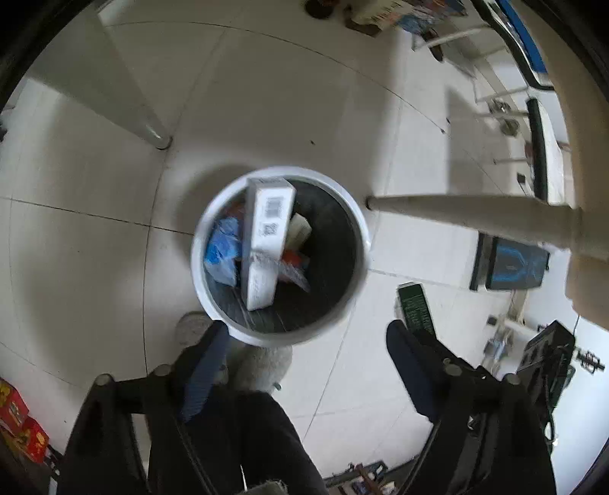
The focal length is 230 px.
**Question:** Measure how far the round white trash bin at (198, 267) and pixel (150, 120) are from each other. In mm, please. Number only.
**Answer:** 257

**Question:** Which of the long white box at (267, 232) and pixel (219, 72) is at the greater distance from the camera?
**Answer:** pixel (219, 72)

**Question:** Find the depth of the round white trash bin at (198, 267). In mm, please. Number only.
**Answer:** 272

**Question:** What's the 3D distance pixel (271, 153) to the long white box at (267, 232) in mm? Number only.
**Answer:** 294

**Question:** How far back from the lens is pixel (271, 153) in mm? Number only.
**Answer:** 500

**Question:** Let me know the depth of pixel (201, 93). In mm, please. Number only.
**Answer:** 406

